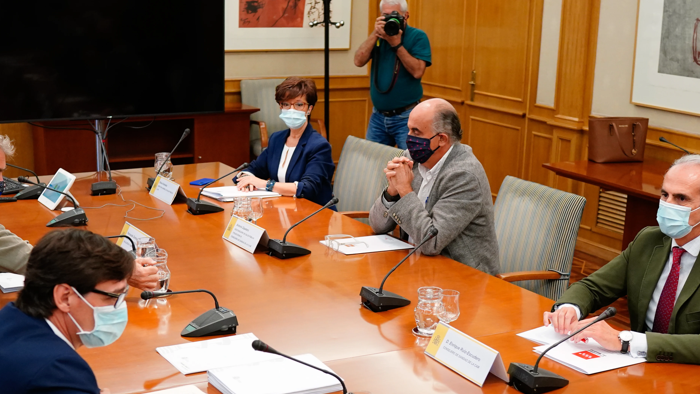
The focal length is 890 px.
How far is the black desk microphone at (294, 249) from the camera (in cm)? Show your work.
Edge pixels: (268, 248), (338, 202)
True span across the view ~ 31.7 cm
Span in the image = sqrt((338 - 268)**2 + (248 - 202)**2) = 84 px
Depth = focal length * true span / span in the image = 890 * 31.7 / 84 = 335.9 cm
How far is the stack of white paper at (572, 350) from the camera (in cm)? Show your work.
Edge pixels: (518, 334), (645, 360)
True span across the view ~ 35.8 cm
Span in the image = sqrt((645 - 518)**2 + (360 - 334)**2) = 130 px
Depth = focal length * true span / span in the image = 890 * 35.8 / 130 = 245.1 cm
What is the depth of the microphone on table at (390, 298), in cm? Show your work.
Edge pixels: (361, 298), (437, 232)
True span across the view ~ 31.7 cm
Span in the image = sqrt((437 - 361)**2 + (298 - 232)**2) = 101 px
Depth = focal length * true span / span in the image = 890 * 31.7 / 101 = 279.3 cm
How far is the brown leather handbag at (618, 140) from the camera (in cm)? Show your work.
Edge pixels: (588, 138), (646, 138)
True span across the view ~ 34.2 cm
Span in the image = 646 - 588 = 58 px
Depth = focal length * true span / span in the image = 890 * 34.2 / 58 = 524.8 cm
